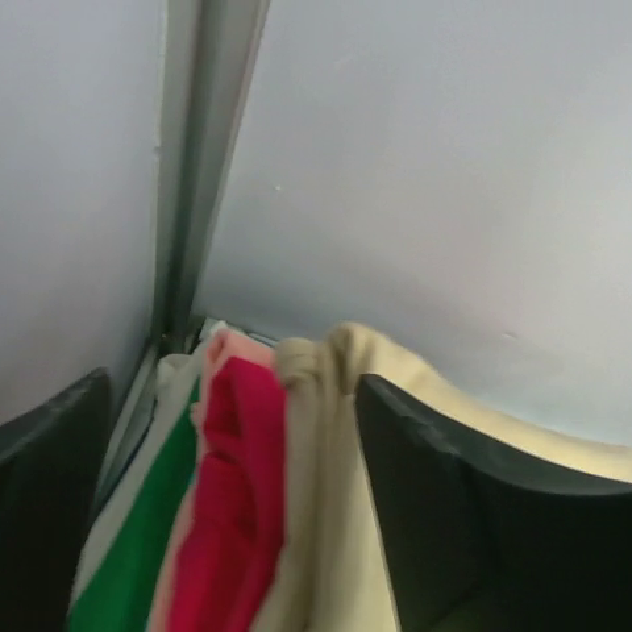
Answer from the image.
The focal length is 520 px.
Is the fingertip distance to the cloth at pixel x=227, y=558 shorter than 10 cm? (yes/no) -> Yes
